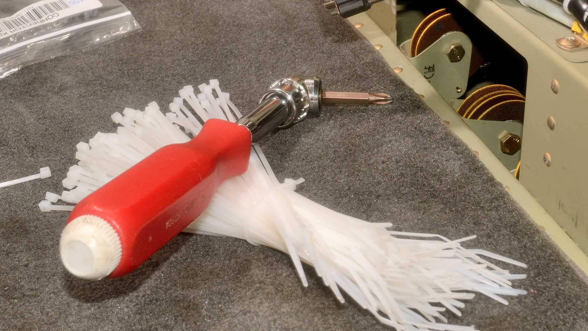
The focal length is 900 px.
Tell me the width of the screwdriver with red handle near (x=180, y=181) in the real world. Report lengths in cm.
3.2 centimeters
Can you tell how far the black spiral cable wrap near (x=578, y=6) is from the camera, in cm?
42.4 centimeters
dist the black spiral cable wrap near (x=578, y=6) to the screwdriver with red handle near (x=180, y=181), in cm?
20.2 centimeters
